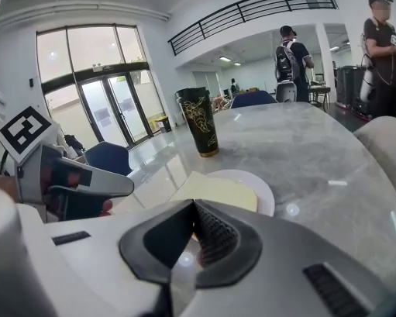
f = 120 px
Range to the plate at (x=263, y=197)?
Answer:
The camera sees the plate at (x=263, y=197) at a depth of 17cm.
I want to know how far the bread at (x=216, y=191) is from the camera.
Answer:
The bread at (x=216, y=191) appears at a camera distance of 20cm.
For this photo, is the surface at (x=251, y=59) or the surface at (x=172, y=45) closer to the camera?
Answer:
Between the surface at (x=251, y=59) and the surface at (x=172, y=45), the one more in the foreground is the surface at (x=172, y=45).
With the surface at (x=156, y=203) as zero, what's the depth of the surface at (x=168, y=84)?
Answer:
The surface at (x=168, y=84) sits deeper in the scene than the surface at (x=156, y=203), by 359cm.
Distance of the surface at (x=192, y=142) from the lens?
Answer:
Seen from the camera, the surface at (x=192, y=142) lies at a depth of 47cm.
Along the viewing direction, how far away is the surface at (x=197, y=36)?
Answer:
Relative to the camera, the surface at (x=197, y=36) sits at a depth of 292cm.
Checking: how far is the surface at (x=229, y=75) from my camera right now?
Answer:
As far as I can tell, the surface at (x=229, y=75) is 532cm from the camera.
